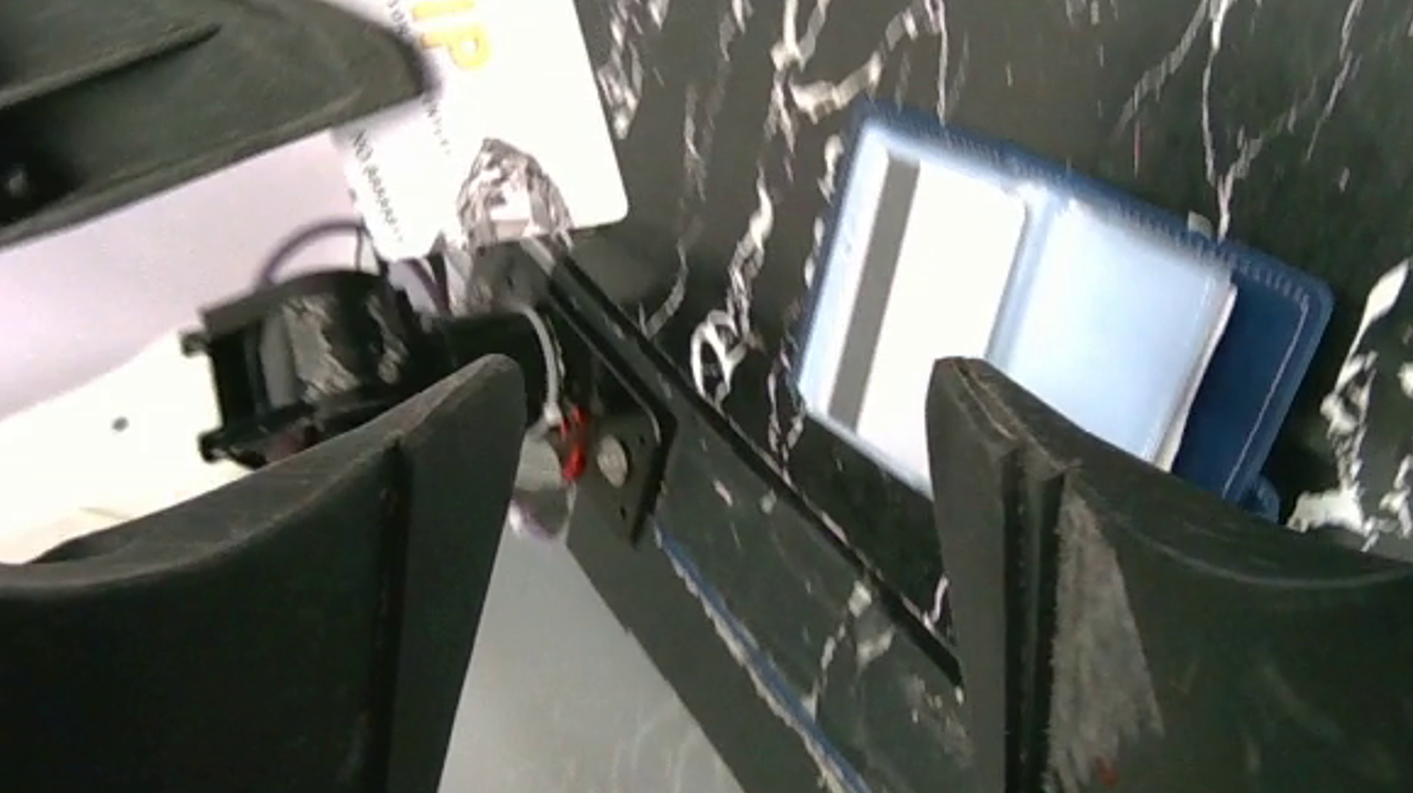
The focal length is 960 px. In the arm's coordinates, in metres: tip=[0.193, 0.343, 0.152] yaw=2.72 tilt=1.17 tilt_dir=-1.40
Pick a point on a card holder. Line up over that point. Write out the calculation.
Card holder: pixel (1167, 335)
Going straight down, the gripper lands at: (1124, 333)
Error right in the picture ≈ 0.013 m
Error up in the picture ≈ 0.001 m
Picture right, in the arm's axes = (cos(yaw), sin(yaw)) = (cos(2.72), sin(2.72)) = (-0.912, 0.409)
Picture up, in the arm's axes = (-sin(yaw), cos(yaw)) = (-0.409, -0.912)
Move = error right × picture right + error up × picture up = 0.013 × (-0.912, 0.409) + 0.001 × (-0.409, -0.912) = (-0.012, 0.004) m
Target = tip + move = (0.193, 0.343) + (-0.012, 0.004) = (0.181, 0.347) m
Distance to move = √((-0.012)² + 0.004²) = 0.013 m
Already lined up (within 0.02 m)? 0.013 < 0.02, so yes
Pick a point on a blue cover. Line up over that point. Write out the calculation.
Blue cover: pixel (1279, 315)
Going straight down, the gripper lands at: (1124, 333)
Error right in the picture ≈ 0.028 m
Error up in the picture ≈ 0.005 m
Picture right, in the arm's axes = (cos(yaw), sin(yaw)) = (cos(2.72), sin(2.72)) = (-0.912, 0.409)
Picture up, in the arm's axes = (-sin(yaw), cos(yaw)) = (-0.409, -0.912)
Move = error right × picture right + error up × picture up = 0.028 × (-0.912, 0.409) + 0.005 × (-0.409, -0.912) = (-0.028, 0.007) m
Target = tip + move = (0.193, 0.343) + (-0.028, 0.007) = (0.165, 0.350) m
Distance to move = √((-0.028)² + 0.007²) = 0.029 m
Already lined up (within 0.02 m)? 0.029 ≥ 0.02, so no
